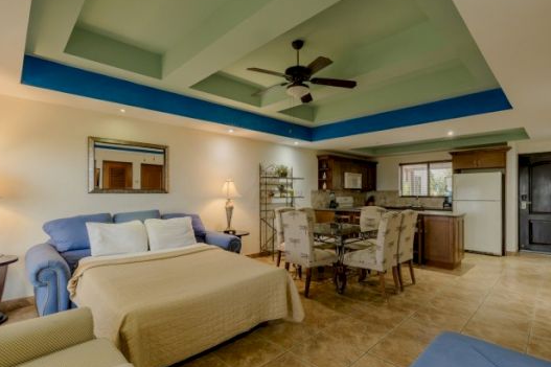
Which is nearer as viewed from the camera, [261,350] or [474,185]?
[261,350]

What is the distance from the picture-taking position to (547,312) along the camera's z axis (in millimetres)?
2897

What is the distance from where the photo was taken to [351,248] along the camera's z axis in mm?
3882

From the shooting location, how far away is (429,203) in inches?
276

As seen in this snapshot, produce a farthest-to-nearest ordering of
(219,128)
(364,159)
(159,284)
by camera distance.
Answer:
1. (364,159)
2. (219,128)
3. (159,284)

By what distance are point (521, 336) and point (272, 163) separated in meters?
4.40

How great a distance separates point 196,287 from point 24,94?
2898 mm

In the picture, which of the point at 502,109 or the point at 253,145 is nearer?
the point at 502,109

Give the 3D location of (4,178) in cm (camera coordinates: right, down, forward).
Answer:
(-293, -5, 314)

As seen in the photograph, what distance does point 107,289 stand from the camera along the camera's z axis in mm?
2087

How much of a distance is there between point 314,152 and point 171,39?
430 centimetres

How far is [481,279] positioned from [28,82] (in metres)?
5.95

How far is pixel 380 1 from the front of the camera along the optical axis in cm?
240

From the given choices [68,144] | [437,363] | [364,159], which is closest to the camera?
[437,363]

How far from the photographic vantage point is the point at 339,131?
5.29 meters

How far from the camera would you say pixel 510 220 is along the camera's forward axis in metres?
5.62

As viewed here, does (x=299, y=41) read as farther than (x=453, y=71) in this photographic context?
No

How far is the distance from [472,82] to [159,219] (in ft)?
14.3

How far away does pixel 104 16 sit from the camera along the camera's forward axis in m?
2.64

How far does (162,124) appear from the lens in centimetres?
432

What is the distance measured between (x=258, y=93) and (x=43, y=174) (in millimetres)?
2659

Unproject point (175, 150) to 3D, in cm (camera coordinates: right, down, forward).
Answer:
(-154, -51, 445)

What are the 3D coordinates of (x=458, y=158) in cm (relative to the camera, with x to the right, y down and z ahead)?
(394, -53, 609)
